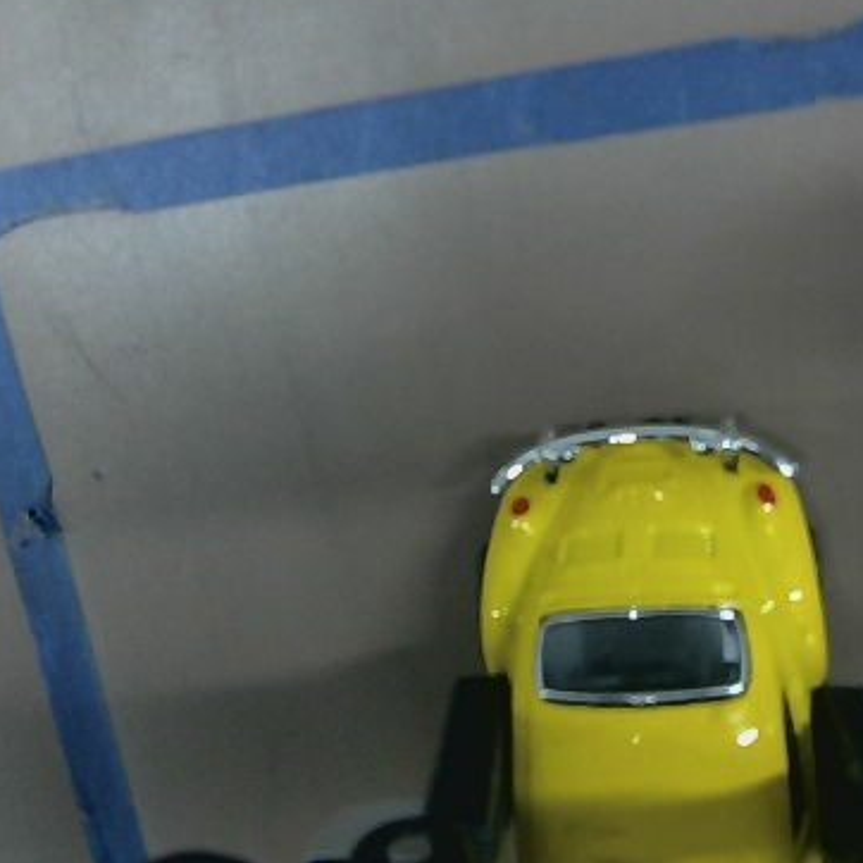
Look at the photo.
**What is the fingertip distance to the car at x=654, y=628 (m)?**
0.038

